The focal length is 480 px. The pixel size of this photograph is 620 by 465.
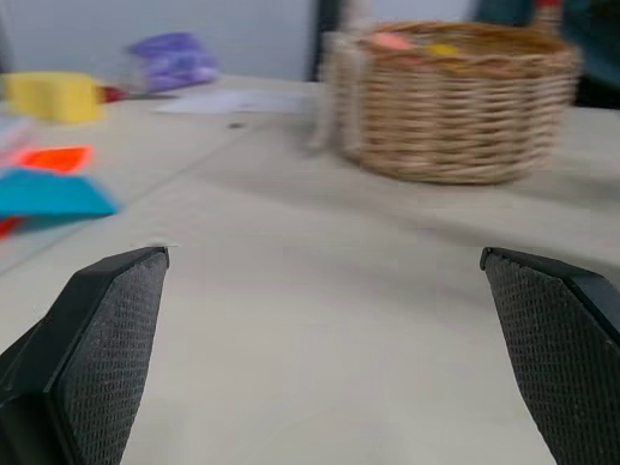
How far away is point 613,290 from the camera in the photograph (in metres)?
0.075

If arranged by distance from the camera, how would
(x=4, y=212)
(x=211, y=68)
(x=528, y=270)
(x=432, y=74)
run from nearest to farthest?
(x=528, y=270) < (x=4, y=212) < (x=432, y=74) < (x=211, y=68)

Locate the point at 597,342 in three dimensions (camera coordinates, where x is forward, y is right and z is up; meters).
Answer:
(0.068, 0.040, -0.015)

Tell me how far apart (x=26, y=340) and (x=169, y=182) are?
1.118 feet

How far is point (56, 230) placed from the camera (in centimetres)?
31.6

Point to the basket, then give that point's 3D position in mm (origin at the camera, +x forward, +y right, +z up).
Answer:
(452, 95), at (363, 107, 104)

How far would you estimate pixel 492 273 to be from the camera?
0.330 ft

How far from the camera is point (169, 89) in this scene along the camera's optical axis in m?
0.703

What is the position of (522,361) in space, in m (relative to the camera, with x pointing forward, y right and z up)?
(0.090, 0.039, -0.024)

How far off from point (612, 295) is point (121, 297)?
76mm

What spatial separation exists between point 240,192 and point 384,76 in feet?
0.481

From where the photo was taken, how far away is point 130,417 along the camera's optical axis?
79 mm

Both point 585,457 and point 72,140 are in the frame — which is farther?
point 72,140

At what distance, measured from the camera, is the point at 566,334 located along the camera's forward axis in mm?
75

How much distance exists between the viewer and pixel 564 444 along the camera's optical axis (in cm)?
7.6

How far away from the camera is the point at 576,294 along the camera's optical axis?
0.074 metres

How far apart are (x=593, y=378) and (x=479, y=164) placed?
1.122 feet

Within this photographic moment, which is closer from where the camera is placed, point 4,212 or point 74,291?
point 74,291
